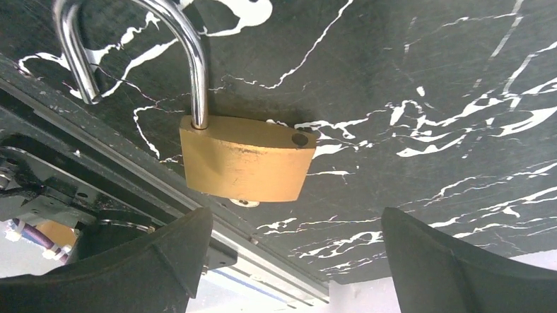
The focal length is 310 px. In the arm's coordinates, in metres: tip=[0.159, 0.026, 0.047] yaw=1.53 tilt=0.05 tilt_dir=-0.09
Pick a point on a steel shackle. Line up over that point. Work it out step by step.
Steel shackle: at (69, 40)
Where the gripper would land: (284, 171)
Offset right in the image ≈ -0.081 m
Offset up in the image ≈ 0.067 m
Image right, in the arm's axes = (cos(yaw), sin(yaw)) = (cos(1.53), sin(1.53)) = (0.041, 0.999)
Image up, in the arm's axes = (-sin(yaw), cos(yaw)) = (-0.999, 0.041)
Move = offset right * image right + offset up * image up = -0.081 * (0.041, 0.999) + 0.067 * (-0.999, 0.041) = (-0.070, -0.078) m
Goal = tip + move = (0.159, 0.026) + (-0.070, -0.078) = (0.089, -0.052) m
Length of the move = sqrt((-0.070)^2 + (-0.078)^2) = 0.105 m
Lined up before the move (within 0.02 m)? 0.105 >= 0.02, so no
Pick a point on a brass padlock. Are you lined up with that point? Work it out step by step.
Brass padlock: at (246, 155)
Where the gripper would land: (284, 171)
Offset right in the image ≈ -0.019 m
Offset up in the image ≈ 0.014 m
Image right, in the arm's axes = (cos(yaw), sin(yaw)) = (cos(1.53), sin(1.53)) = (0.041, 0.999)
Image up, in the arm's axes = (-sin(yaw), cos(yaw)) = (-0.999, 0.041)
Move = offset right * image right + offset up * image up = -0.019 * (0.041, 0.999) + 0.014 * (-0.999, 0.041) = (-0.015, -0.018) m
Goal = tip + move = (0.159, 0.026) + (-0.015, -0.018) = (0.144, 0.008) m
Length of the move = sqrt((-0.015)^2 + (-0.018)^2) = 0.023 m
Lined up (within 0.02 m)? 0.023 >= 0.02, so no
